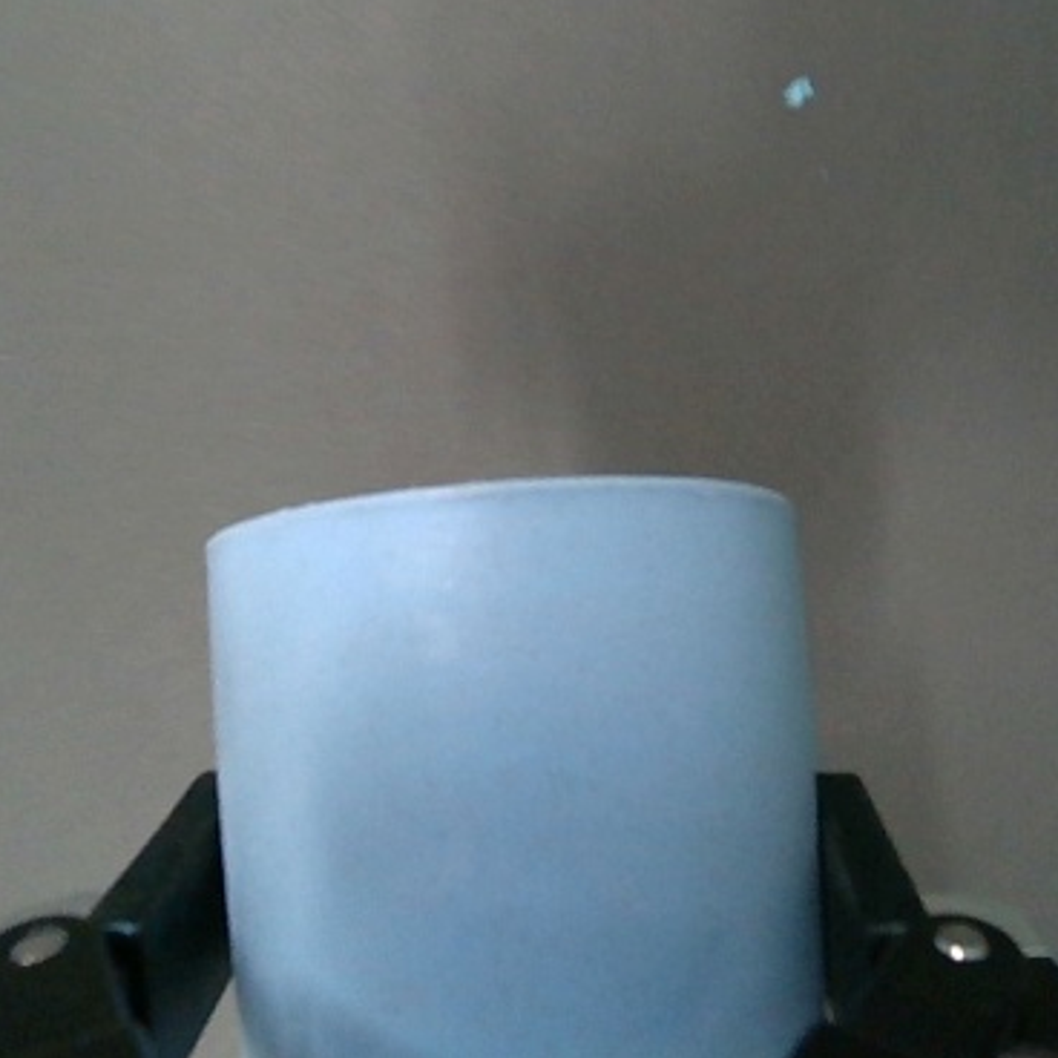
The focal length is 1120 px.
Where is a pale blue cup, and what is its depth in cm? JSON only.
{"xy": [521, 748], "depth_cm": 10.7}
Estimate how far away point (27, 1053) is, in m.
0.09
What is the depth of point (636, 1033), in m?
0.11
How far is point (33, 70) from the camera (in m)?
0.27
